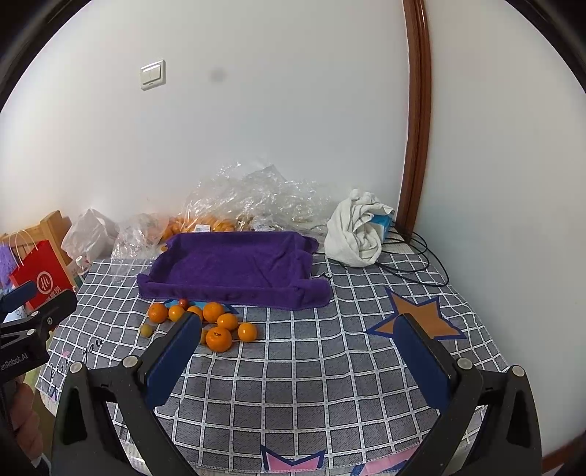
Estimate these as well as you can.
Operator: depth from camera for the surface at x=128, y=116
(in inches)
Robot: 18.7 inches
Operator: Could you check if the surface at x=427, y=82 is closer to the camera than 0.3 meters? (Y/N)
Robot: N
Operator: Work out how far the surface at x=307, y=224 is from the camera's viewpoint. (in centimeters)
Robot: 63.2 centimeters
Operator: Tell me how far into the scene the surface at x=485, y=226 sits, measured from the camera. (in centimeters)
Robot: 36.9 centimeters
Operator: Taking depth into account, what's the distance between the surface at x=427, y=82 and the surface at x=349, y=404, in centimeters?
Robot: 78.3 centimeters
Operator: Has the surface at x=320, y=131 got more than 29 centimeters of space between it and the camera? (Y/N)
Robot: Y
